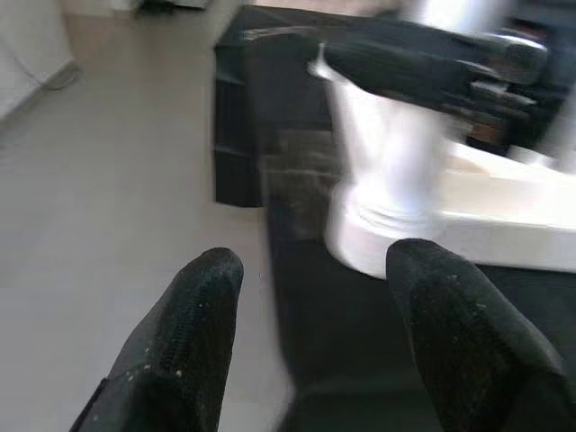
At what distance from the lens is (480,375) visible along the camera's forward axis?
60mm

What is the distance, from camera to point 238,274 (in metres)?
0.10

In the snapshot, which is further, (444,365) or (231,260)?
(231,260)

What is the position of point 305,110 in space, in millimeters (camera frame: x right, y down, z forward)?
(17, -116, 403)

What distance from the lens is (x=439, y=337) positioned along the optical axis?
0.07 metres

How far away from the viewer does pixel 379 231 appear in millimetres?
217

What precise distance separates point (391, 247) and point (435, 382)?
0.04 m

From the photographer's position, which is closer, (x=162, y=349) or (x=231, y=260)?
(x=162, y=349)

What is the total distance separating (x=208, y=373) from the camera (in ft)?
0.23

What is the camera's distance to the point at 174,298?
0.236 feet

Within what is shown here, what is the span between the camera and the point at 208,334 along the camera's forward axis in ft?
0.23

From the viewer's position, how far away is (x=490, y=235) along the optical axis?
8.41 inches

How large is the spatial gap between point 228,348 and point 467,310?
0.169 feet

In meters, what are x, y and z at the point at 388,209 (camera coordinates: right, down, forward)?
(0.057, -0.003, 0.212)

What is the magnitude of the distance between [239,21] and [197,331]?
834mm

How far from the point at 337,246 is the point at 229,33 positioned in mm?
721

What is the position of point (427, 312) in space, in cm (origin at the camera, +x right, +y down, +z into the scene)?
(2.9, 2.1, 7.7)

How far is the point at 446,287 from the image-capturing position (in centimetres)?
7.3

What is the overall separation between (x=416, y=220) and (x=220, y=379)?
0.16m
